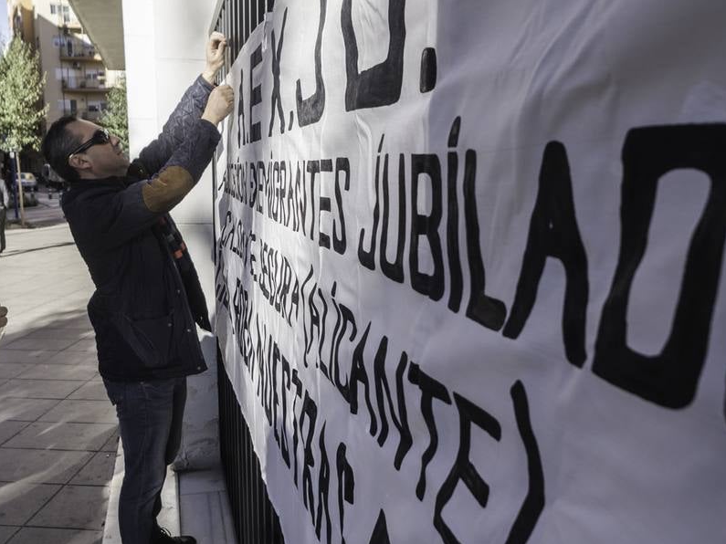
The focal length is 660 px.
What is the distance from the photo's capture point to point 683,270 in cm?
45

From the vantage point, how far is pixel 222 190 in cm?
348

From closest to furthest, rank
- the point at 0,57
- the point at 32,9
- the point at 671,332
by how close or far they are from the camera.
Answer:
the point at 671,332
the point at 0,57
the point at 32,9

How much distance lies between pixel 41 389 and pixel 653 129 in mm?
6044

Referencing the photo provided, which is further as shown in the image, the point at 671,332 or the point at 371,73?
the point at 371,73

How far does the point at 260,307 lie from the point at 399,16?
133cm

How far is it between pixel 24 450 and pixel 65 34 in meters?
66.7

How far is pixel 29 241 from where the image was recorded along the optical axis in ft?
54.9

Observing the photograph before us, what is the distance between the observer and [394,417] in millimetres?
958

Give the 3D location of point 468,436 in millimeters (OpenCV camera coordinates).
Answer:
(119, 188, 741)

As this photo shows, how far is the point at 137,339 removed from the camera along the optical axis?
2570 mm

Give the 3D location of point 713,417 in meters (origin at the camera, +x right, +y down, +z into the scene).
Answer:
(0.22, 0.09, 0.42)

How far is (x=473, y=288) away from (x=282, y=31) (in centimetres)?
127

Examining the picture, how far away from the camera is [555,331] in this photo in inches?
22.8

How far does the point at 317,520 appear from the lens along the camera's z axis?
1.36 metres

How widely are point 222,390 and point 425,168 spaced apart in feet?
10.9

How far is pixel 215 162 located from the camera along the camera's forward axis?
12.5ft

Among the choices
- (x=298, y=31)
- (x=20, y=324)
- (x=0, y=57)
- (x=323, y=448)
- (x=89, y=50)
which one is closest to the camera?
(x=323, y=448)

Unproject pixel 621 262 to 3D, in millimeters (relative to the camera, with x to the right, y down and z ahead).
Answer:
(197, -7, 509)

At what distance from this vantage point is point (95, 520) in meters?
3.51

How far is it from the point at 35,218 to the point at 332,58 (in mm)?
27432

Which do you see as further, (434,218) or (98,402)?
(98,402)

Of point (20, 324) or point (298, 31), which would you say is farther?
point (20, 324)
